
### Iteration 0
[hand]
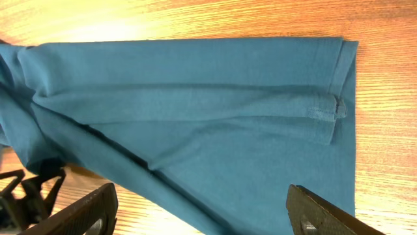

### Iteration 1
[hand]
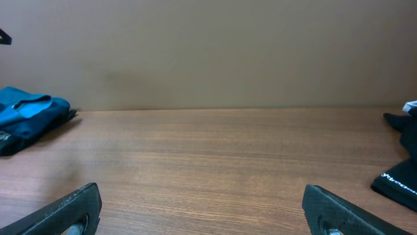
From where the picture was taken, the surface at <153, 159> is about 0.444 m away.
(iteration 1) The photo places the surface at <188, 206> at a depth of 0.323 m.
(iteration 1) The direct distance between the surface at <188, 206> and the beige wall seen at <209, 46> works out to 0.402 m.
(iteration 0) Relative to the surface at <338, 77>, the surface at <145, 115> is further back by 0.081 m.
